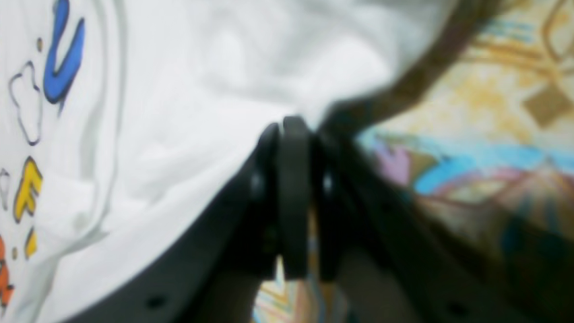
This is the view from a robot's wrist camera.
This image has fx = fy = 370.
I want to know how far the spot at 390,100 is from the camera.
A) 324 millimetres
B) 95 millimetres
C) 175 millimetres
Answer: B) 95 millimetres
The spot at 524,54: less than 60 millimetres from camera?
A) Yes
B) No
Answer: B) No
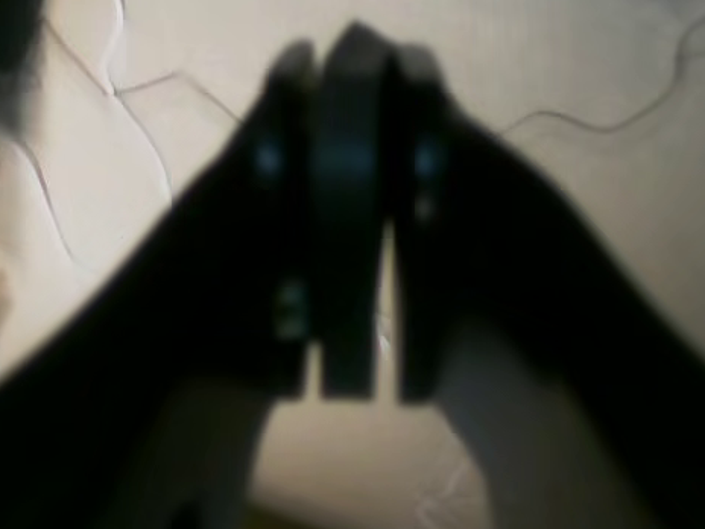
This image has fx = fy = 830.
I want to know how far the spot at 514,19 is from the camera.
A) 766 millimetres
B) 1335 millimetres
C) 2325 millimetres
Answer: A) 766 millimetres
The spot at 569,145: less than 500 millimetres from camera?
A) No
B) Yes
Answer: A) No
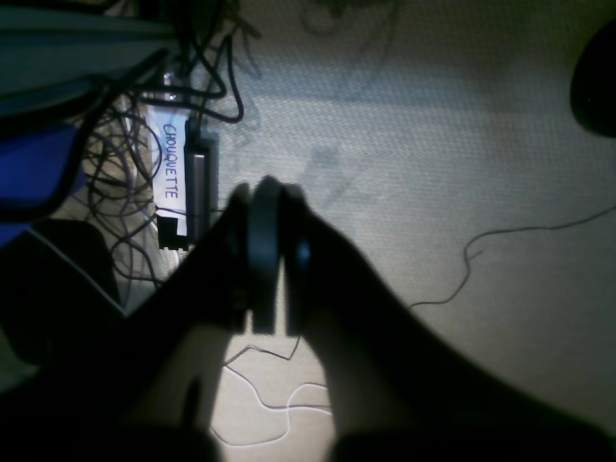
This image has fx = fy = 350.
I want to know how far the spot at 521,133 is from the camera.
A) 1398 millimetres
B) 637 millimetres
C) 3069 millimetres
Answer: B) 637 millimetres
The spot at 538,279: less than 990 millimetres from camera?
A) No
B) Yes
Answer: B) Yes
